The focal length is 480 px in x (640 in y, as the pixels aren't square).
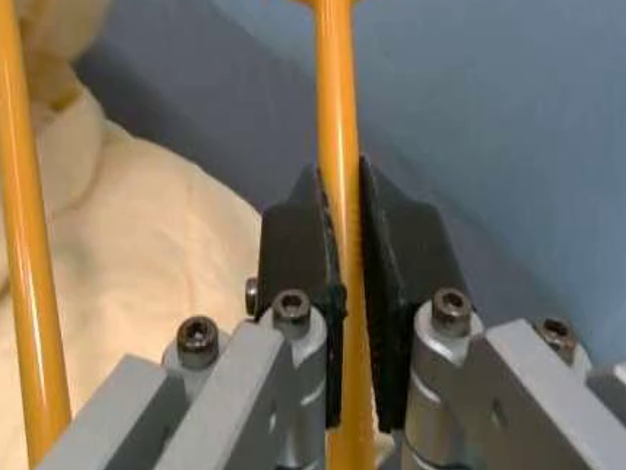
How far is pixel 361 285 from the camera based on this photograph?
121 millimetres

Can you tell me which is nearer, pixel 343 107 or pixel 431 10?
pixel 343 107

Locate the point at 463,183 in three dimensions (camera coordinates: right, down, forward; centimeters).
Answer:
(18.5, -4.9, 59.4)

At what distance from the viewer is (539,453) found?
68mm

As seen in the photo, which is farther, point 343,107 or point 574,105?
point 574,105

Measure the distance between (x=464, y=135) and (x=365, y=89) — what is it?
130 millimetres

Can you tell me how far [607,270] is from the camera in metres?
0.536

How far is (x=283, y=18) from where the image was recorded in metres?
0.627

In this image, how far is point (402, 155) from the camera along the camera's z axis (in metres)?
0.622

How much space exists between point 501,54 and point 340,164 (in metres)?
0.467

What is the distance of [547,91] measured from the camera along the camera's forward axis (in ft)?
1.693

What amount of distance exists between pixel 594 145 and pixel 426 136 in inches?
7.09

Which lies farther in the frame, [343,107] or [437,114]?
[437,114]

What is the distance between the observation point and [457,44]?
544 millimetres

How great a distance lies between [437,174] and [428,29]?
0.441 ft

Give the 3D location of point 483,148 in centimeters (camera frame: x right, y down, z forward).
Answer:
(20.1, -7.8, 56.8)

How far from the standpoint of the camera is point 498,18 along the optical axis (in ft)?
1.695

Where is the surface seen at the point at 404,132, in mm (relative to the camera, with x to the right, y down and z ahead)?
(117, -99, 610)

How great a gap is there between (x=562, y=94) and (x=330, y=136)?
0.470 metres

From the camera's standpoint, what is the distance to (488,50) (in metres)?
0.531

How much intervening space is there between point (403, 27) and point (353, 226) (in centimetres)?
49.1
